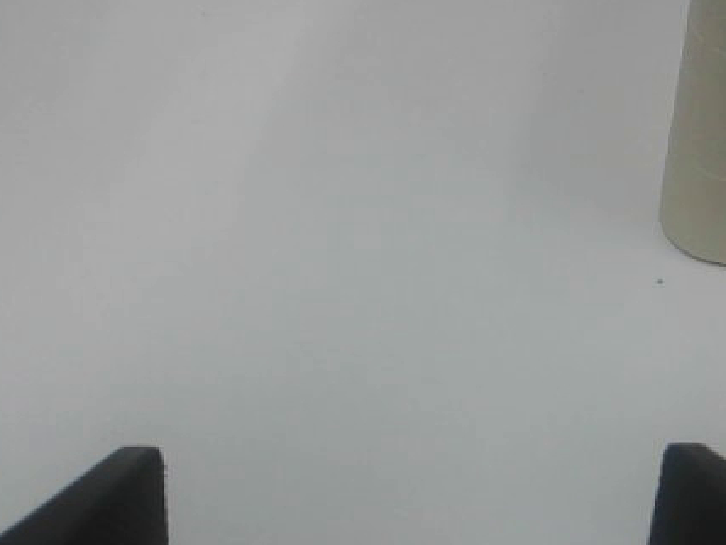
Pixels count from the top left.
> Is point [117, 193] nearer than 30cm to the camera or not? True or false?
False
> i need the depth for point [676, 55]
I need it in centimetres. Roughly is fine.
Roughly 56cm from the viewpoint.
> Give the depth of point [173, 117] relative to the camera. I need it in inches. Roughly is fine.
Approximately 22in.
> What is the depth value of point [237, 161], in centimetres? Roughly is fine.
Roughly 53cm.
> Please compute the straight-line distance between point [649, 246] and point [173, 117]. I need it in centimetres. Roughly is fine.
approx 31cm
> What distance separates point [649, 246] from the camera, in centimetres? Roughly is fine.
45cm, roughly.
